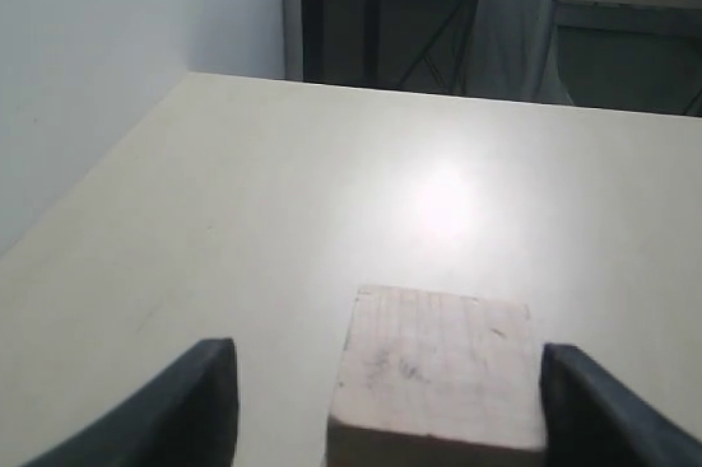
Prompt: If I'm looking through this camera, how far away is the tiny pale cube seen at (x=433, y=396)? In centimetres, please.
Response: ~11.1 centimeters.

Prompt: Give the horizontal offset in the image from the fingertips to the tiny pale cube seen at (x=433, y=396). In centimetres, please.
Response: Right: 0.7 centimeters.

